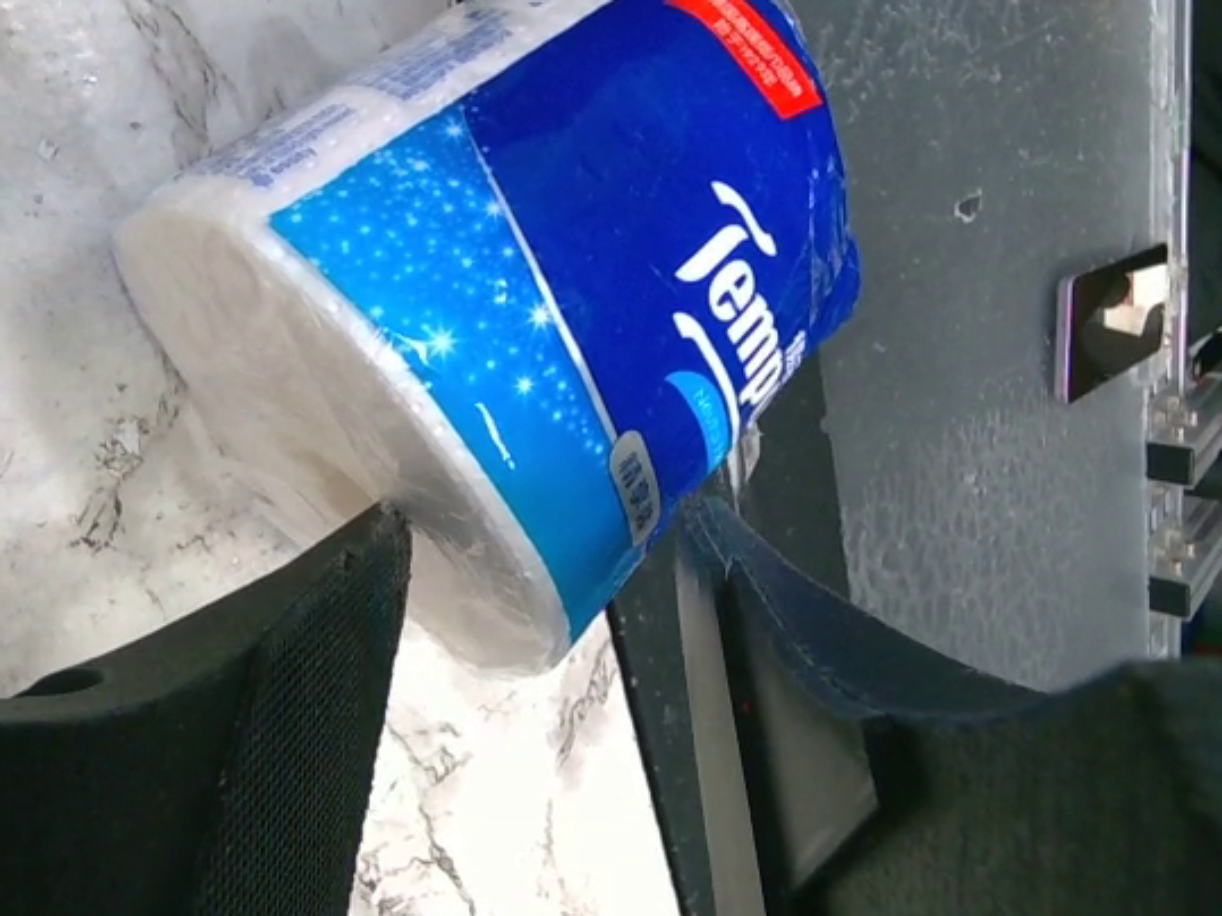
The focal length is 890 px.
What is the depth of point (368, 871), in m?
0.243
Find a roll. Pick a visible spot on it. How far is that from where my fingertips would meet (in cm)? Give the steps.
Where the fingertips would meet: pixel (543, 517), depth ≈ 14.9 cm
Roll: pixel (495, 293), depth ≈ 12.8 cm
Ahead = object depth - fingertip depth = 12.8 - 14.9 = -2.1 cm
Right of the fingertips ≈ -0.6 cm
Down from the fingertips ≈ -3.5 cm
Straight-line distance = sqrt(ahead^2 + right^2 + down^2) = sqrt((-2.1)^2 + (-0.6)^2 + (-3.5)^2) = 4.1 cm
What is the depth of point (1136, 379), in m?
0.607
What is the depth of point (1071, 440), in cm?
54.2
